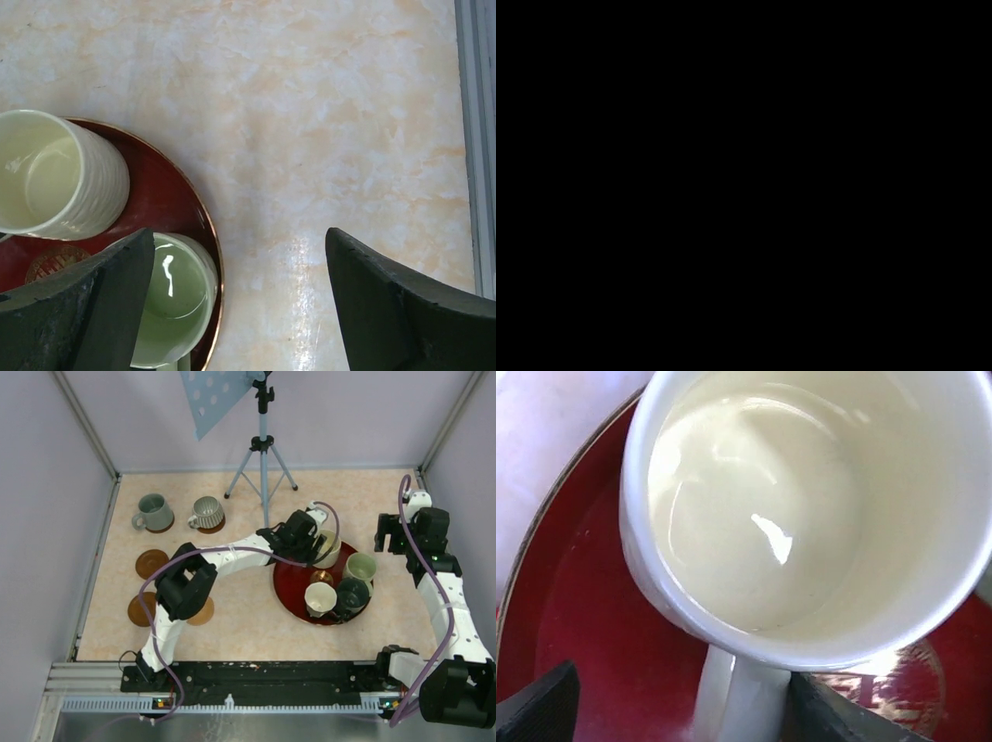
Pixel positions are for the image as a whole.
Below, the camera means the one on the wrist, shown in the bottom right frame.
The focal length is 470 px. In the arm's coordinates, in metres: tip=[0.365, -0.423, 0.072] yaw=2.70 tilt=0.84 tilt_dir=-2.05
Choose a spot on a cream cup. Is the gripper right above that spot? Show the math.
Cream cup: at (773, 493)
Going straight down, the gripper lands at: (671, 654)
Error right in the picture ≈ 0.030 m
Error up in the picture ≈ 0.056 m
Picture right, in the arm's axes = (cos(yaw), sin(yaw)) = (cos(2.70), sin(2.70)) = (-0.904, 0.427)
Picture up, in the arm's axes = (-sin(yaw), cos(yaw)) = (-0.427, -0.904)
Move = error right × picture right + error up × picture up = 0.030 × (-0.904, 0.427) + 0.056 × (-0.427, -0.904) = (-0.051, -0.038) m
Goal = tip + move = (0.365, -0.423) + (-0.051, -0.038) = (0.314, -0.461) m
Length of the move = √((-0.051)² + (-0.038)²) = 0.064 m
Lined up (within 0.02 m)? 0.064 ≥ 0.02, so no
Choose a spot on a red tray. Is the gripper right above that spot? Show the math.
Red tray: at (610, 678)
Going straight down, the gripper lands at: (671, 654)
Error right in the picture ≈ -0.025 m
Error up in the picture ≈ -0.010 m
Picture right, in the arm's axes = (cos(yaw), sin(yaw)) = (cos(2.70), sin(2.70)) = (-0.904, 0.427)
Picture up, in the arm's axes = (-sin(yaw), cos(yaw)) = (-0.427, -0.904)
Move = error right × picture right + error up × picture up = -0.025 × (-0.904, 0.427) + (-0.010) × (-0.427, -0.904) = (0.027, -0.002) m
Goal = tip + move = (0.365, -0.423) + (0.027, -0.002) = (0.392, -0.425) m
Length of the move = √(0.027² + (-0.002)²) = 0.027 m
Lined up (within 0.02 m)? 0.027 ≥ 0.02, so no
